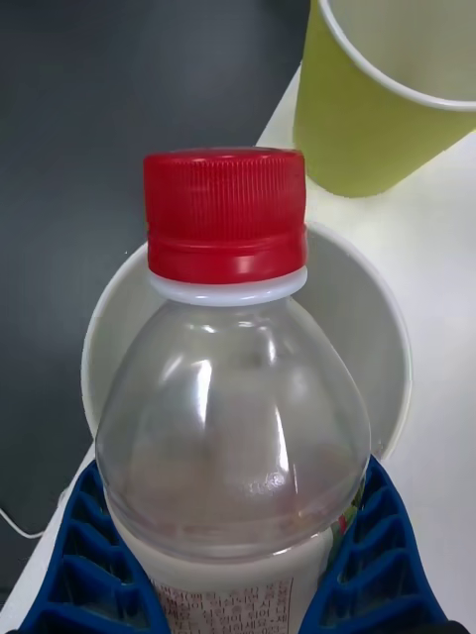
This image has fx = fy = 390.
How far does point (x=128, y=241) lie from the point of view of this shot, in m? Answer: 1.09 metres
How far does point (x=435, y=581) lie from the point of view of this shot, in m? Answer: 0.46 metres
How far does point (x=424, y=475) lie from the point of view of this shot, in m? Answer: 0.47 metres
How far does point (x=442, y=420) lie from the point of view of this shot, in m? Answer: 0.47 metres
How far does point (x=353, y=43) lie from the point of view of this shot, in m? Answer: 0.43 metres
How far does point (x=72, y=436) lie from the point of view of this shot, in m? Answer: 1.09 metres
